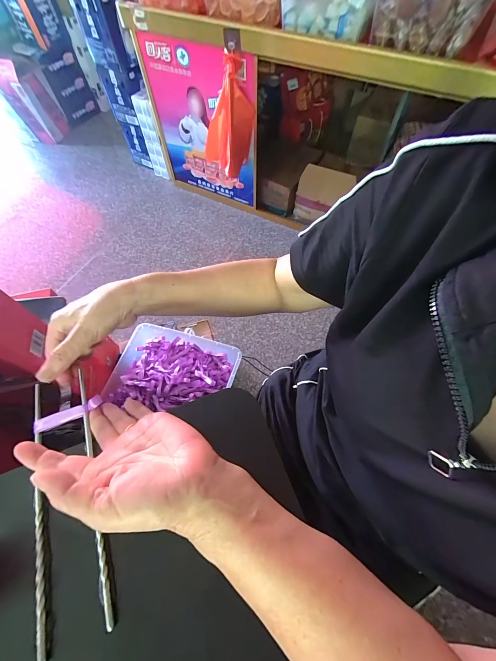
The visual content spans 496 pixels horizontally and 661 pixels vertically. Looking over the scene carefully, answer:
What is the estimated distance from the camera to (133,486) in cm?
18.1

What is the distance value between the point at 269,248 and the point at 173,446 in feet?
4.437

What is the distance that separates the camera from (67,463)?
219 mm

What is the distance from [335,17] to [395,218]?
1.274 m

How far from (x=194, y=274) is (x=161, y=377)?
384mm

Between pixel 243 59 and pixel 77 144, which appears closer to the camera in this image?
pixel 243 59

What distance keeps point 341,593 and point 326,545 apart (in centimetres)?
3.1

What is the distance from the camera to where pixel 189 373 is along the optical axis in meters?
0.676

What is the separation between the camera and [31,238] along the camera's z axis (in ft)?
5.145

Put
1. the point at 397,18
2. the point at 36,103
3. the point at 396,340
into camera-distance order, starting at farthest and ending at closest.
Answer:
the point at 36,103 > the point at 397,18 > the point at 396,340

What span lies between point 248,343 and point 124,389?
1.929 feet

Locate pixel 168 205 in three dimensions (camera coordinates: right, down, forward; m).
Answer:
(-0.482, -0.762, 1.641)

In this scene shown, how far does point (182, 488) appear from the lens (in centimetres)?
18.5

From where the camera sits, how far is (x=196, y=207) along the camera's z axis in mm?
1617

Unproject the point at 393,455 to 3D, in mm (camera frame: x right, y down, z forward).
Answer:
(129, 111, 238)

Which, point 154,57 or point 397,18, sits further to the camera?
point 154,57

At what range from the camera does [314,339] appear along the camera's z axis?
1173 millimetres

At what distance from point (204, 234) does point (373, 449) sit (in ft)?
4.724

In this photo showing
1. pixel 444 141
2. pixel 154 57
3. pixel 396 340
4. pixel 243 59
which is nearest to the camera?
pixel 444 141

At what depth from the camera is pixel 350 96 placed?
2.000m

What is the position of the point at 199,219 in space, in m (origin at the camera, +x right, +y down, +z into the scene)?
(-0.284, -0.650, 1.575)

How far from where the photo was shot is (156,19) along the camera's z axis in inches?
40.35

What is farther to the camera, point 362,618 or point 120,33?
point 120,33
